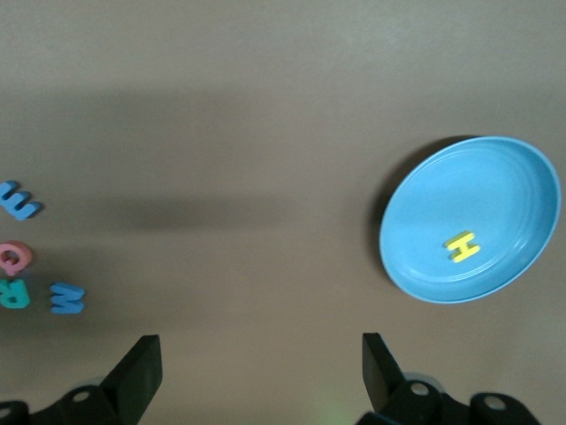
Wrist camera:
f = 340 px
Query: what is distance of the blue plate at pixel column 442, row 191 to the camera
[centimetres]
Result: 36.6 cm
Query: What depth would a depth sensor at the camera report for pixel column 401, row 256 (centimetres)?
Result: 39.2 cm
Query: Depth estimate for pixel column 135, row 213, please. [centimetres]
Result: 35.4 cm
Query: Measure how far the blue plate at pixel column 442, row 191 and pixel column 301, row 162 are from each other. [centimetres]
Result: 15.7 cm
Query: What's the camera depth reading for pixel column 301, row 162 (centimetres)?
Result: 34.7 cm
